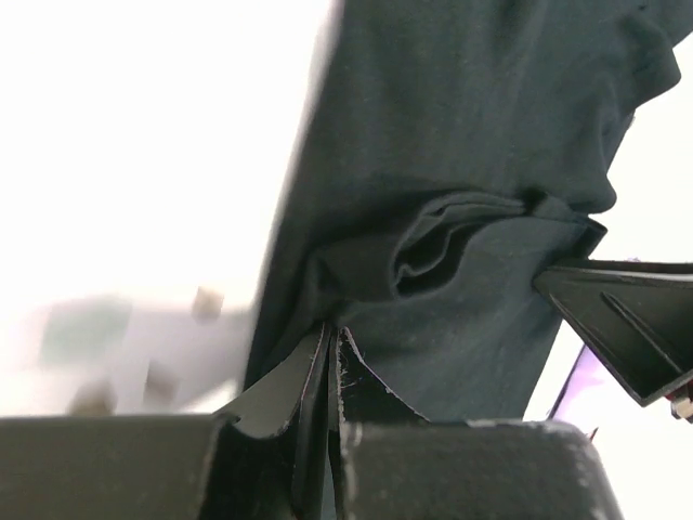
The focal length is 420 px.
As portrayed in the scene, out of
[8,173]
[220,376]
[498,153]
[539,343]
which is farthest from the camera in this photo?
[539,343]

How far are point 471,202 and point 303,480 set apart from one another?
0.458 feet

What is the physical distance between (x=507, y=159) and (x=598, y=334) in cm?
10.8

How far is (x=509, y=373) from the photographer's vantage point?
27.7 cm

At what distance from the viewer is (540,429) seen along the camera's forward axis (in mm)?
33

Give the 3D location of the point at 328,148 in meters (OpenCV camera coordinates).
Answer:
(-0.007, -0.034, 0.126)

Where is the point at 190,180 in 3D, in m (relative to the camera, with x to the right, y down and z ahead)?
(-0.040, -0.020, 0.104)

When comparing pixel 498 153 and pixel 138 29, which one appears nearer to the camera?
pixel 138 29

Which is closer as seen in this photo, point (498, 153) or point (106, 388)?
point (106, 388)

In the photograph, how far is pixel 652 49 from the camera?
222 mm

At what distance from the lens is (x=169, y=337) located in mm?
117

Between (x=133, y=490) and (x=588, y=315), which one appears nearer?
(x=133, y=490)

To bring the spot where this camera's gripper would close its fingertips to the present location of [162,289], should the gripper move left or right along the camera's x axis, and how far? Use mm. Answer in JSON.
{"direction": "left", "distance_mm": 42}

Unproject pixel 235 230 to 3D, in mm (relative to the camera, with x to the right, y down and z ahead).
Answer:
(-33, -9, 117)

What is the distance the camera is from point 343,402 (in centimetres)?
8.1

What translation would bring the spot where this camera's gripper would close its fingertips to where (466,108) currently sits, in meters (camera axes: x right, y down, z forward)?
(0.049, -0.081, 0.005)

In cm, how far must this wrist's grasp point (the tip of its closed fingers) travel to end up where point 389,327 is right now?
3.3

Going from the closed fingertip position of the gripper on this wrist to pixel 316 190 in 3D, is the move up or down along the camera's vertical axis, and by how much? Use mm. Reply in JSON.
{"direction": "up", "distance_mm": 47}

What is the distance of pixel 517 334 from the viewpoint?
260 millimetres

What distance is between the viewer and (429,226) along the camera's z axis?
0.165 meters

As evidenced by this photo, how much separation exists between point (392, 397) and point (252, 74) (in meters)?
0.083

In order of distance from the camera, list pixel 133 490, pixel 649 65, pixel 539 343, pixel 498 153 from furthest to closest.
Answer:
pixel 539 343
pixel 649 65
pixel 498 153
pixel 133 490

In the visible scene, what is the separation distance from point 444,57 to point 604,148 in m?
0.164

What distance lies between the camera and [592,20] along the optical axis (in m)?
0.189

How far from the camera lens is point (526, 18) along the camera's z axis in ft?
0.498

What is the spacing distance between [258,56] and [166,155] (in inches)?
1.30
